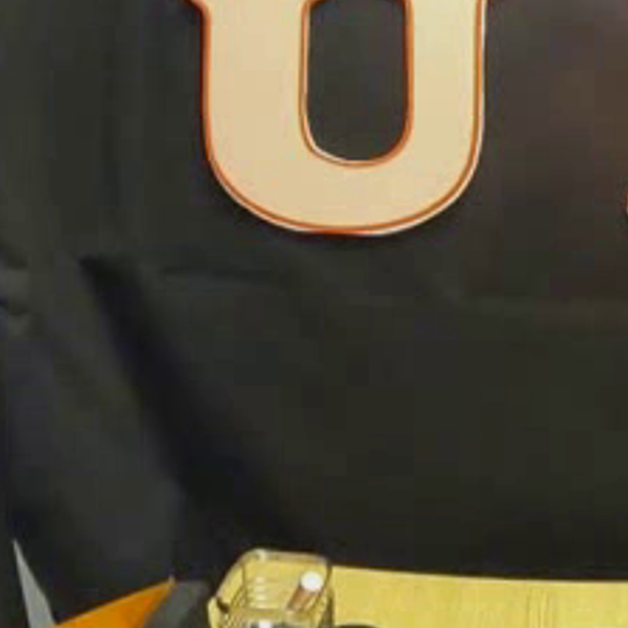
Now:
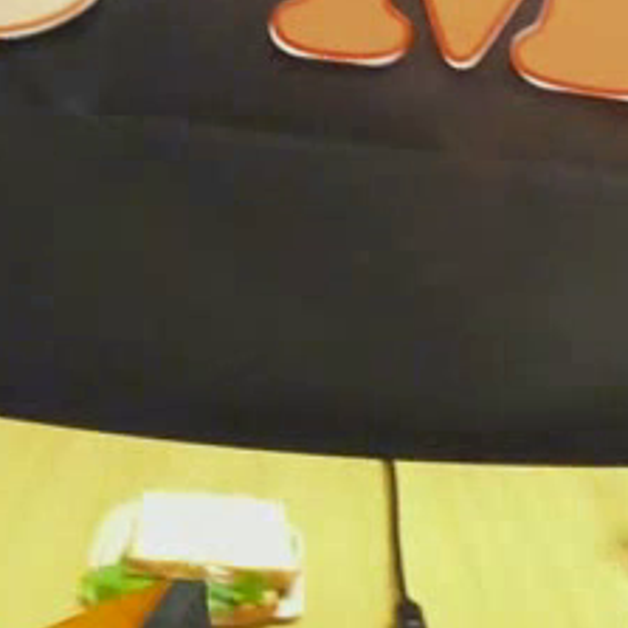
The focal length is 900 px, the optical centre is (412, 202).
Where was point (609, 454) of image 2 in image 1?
out of view
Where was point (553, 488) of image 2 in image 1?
out of view
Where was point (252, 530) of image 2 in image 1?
out of view
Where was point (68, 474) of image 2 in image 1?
[474, 619]
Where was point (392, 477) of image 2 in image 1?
out of view
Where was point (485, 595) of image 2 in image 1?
out of view
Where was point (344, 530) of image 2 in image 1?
out of view
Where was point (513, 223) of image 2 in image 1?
out of view
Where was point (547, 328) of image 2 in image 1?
out of view
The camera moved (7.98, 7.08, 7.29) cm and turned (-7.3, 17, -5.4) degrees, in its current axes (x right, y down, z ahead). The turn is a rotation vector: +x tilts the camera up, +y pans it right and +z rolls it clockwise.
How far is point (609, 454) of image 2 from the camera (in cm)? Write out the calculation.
In image 1: out of view, so can't triangulate
Depth ≈ 85.7 cm
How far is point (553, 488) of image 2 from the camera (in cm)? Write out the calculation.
In image 1: out of view, so can't triangulate
Depth ≈ 71.8 cm
